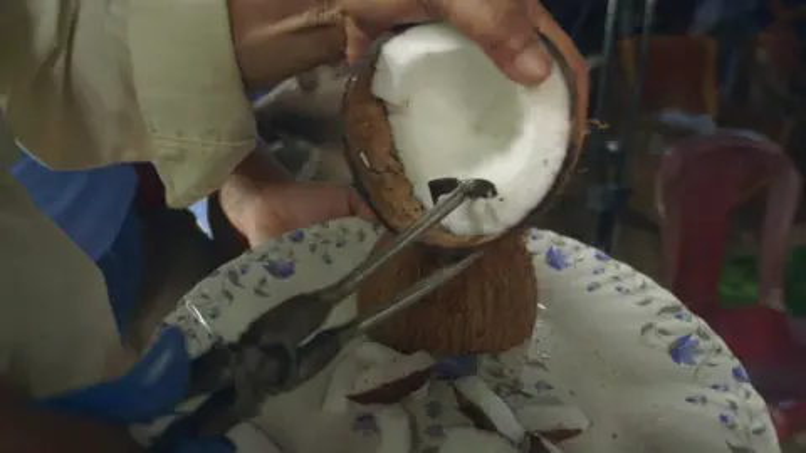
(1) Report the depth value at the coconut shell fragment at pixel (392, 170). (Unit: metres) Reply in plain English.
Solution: The camera is separated from the coconut shell fragment at pixel (392, 170) by 0.699 metres.
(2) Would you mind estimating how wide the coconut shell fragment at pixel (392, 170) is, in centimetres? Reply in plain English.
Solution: The true width of the coconut shell fragment at pixel (392, 170) is 11.0 centimetres.
